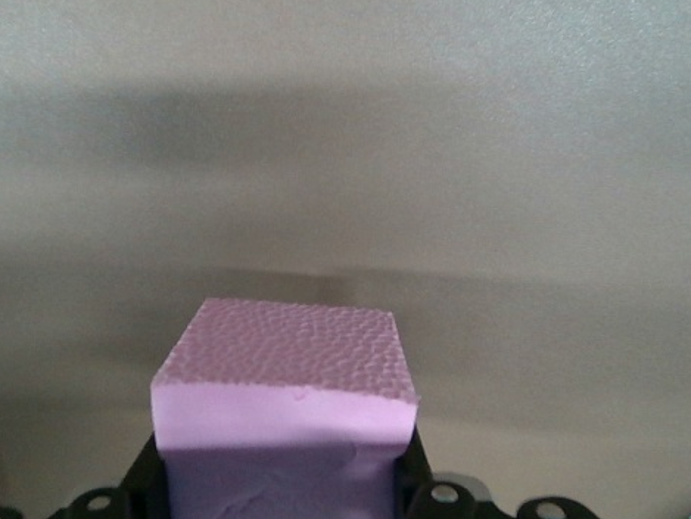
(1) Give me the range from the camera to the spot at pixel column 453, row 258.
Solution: 8.8 in
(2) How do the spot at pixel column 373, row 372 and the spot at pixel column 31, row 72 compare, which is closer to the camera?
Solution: the spot at pixel column 373, row 372
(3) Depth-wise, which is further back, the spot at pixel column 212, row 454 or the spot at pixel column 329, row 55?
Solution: the spot at pixel column 329, row 55
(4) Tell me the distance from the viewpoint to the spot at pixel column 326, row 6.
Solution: 7.8 in
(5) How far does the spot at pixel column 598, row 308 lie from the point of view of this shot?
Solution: 8.9 in
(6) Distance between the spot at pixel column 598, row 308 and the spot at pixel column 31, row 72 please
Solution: 9.5 in
